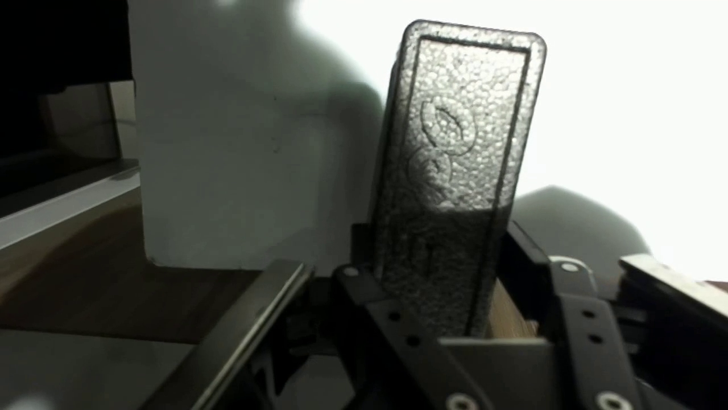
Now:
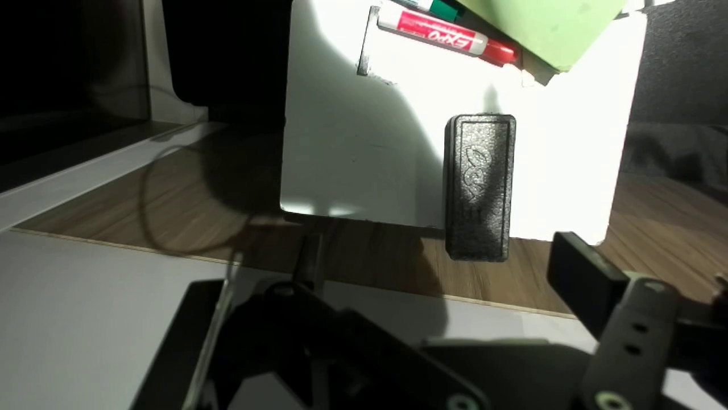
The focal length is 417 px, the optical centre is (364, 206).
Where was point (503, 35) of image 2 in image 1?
out of view
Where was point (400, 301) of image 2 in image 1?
hidden
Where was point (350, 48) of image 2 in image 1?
out of view
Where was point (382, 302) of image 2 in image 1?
hidden
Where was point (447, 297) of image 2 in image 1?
hidden
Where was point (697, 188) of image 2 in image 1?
out of view
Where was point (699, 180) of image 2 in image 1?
out of view
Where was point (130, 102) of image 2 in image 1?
[96, 141]
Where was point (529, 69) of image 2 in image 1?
out of view
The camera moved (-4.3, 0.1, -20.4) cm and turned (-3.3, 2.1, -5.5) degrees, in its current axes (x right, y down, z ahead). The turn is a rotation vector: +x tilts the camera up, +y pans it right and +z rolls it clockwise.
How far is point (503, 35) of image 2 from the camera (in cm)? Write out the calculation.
Same point in image 1: out of view, so can't triangulate
Depth ≈ 35.9 cm
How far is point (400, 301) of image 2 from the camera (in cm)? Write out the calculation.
Same point in image 1: hidden, so can't triangulate
Depth ≈ 58.7 cm
